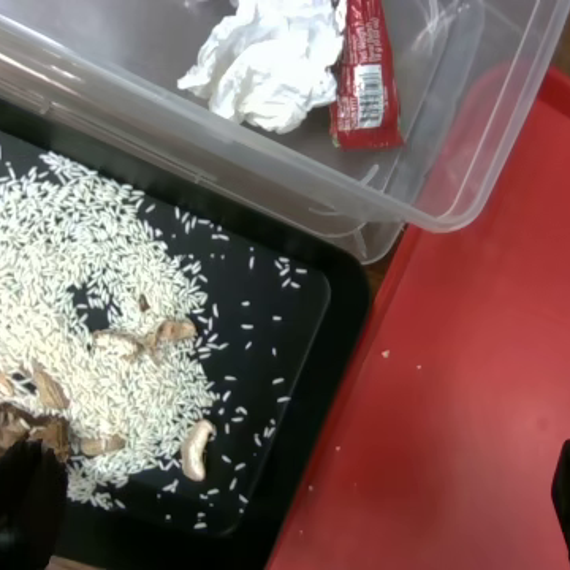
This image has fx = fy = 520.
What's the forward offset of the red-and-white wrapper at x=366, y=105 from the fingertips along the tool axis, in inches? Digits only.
8.8
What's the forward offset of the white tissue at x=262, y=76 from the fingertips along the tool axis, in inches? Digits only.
8.3
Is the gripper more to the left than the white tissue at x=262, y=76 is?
No
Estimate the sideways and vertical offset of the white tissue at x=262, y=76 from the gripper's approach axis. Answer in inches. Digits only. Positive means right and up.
[-0.9, 2.1]
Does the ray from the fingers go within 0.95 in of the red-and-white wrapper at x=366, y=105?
No
